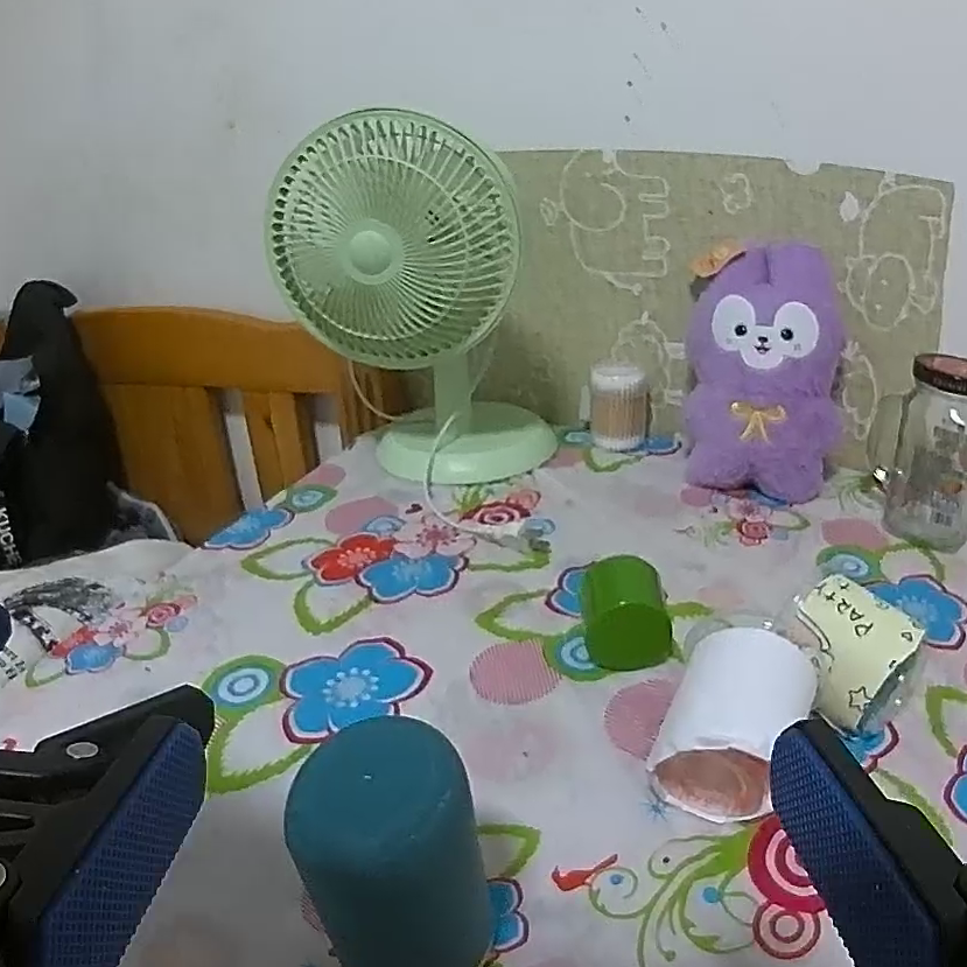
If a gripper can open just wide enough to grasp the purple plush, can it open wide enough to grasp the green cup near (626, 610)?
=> Yes
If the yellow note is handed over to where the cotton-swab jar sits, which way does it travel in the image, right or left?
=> Left
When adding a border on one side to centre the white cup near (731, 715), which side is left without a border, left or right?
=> Left
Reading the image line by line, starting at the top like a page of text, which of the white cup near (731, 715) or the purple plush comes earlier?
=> The purple plush
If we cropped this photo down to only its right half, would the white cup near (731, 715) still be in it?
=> Yes
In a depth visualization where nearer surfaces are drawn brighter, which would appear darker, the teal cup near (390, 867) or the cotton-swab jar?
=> The cotton-swab jar
